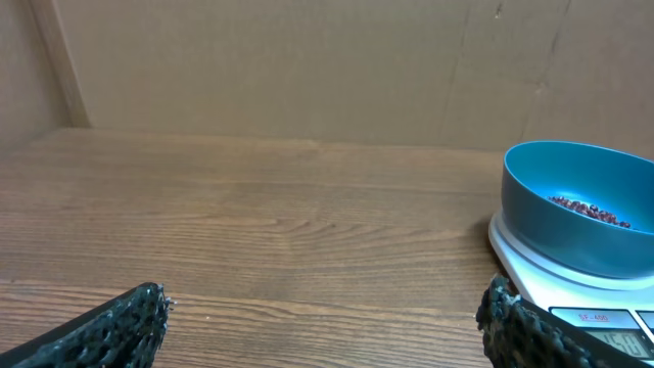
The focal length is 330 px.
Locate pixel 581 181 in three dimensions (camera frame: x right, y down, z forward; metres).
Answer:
(0.290, -0.004, 0.376)

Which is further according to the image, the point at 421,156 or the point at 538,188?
the point at 421,156

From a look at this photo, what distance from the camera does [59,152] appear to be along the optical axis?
0.551 metres

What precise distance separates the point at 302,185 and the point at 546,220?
11.82 inches

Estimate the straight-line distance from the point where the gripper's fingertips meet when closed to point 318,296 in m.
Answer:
0.222

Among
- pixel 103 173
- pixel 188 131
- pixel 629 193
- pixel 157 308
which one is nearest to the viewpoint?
pixel 157 308

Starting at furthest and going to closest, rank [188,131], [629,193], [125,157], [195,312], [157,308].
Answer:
[188,131] > [125,157] > [629,193] > [195,312] > [157,308]

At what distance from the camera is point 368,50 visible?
1.781 ft

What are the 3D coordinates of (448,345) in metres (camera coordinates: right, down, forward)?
(0.097, 0.130, 0.268)

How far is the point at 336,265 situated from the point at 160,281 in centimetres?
17.1

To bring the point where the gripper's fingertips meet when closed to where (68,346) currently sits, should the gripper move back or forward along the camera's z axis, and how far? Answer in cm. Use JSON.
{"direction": "back", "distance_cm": 3.3}

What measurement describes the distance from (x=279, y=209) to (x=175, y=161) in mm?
227

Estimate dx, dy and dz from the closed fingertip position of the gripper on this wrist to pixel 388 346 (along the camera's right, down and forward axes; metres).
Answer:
(0.049, 0.096, 0.170)

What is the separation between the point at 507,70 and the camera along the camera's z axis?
0.543 metres

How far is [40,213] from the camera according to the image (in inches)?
15.92

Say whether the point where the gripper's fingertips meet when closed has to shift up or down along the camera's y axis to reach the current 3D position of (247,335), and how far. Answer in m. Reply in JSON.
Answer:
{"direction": "down", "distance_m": 0.090}

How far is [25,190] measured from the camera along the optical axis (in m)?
0.449

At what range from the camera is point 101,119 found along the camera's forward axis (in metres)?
0.638

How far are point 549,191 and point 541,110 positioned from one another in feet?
0.841

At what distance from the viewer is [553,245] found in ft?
0.929

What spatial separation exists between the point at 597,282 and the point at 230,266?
0.336m

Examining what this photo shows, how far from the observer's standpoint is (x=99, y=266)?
0.331 m

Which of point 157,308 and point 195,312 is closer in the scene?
point 157,308

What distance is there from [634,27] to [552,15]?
0.124m

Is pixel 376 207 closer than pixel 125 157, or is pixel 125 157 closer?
pixel 376 207

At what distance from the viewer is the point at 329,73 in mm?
565

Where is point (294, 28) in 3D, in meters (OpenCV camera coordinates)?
(-0.054, -0.253, 0.534)
